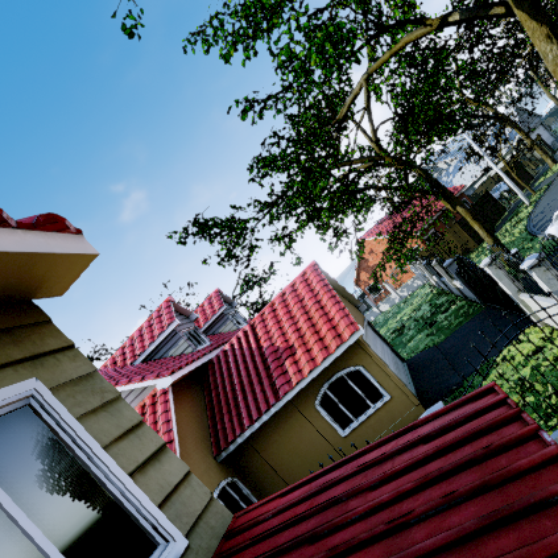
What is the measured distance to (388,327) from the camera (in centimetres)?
3187

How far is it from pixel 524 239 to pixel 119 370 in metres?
21.1

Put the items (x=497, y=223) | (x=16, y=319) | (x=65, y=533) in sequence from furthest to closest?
(x=497, y=223) → (x=16, y=319) → (x=65, y=533)

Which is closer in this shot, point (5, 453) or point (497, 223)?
point (5, 453)

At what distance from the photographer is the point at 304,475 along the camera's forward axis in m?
13.2

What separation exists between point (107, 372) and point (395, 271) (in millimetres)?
29978

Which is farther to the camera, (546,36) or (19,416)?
(546,36)

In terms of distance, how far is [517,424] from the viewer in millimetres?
2005

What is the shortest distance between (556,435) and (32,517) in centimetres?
622

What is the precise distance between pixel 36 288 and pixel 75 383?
30.4 inches

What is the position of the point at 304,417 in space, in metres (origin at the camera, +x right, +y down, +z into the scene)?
(0.82, 4.46, 13.09)

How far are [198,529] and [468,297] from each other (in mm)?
20143

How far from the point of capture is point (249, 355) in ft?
49.3

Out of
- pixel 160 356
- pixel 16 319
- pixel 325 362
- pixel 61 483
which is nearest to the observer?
pixel 61 483

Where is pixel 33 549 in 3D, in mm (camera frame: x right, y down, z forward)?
(-1145, 1274, 1945)

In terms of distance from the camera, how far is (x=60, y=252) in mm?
3030

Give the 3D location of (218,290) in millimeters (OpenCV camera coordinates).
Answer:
(-3431, 808, 24727)

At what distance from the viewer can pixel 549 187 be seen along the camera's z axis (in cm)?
2965

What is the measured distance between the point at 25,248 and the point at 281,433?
11835 millimetres

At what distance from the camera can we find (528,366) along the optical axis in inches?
396

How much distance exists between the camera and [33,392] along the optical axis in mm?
2596

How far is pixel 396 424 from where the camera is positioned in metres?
12.5

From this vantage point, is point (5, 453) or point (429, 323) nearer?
point (5, 453)
